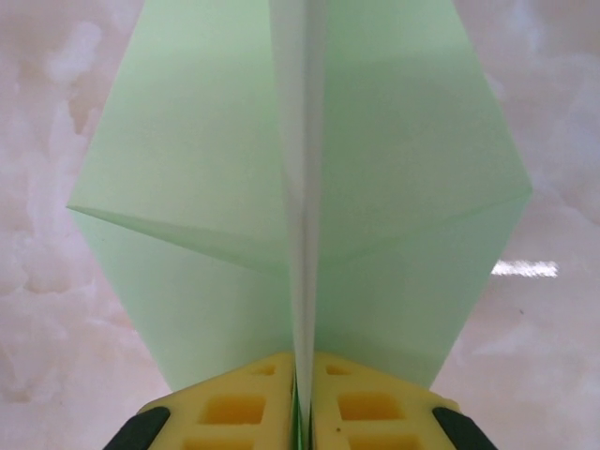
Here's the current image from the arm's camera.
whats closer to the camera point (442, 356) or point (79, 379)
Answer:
Point (442, 356).
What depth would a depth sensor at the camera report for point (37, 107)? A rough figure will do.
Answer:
136 millimetres.
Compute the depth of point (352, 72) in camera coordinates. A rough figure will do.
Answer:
97 millimetres.
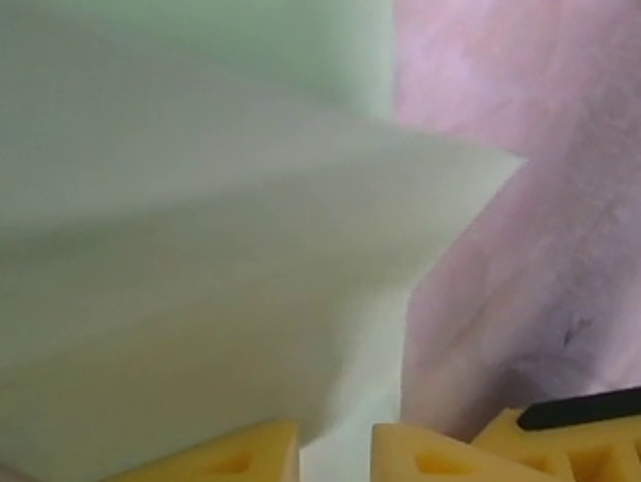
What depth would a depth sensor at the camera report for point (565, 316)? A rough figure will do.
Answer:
164 millimetres.
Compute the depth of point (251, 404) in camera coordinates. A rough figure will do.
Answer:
88 millimetres.
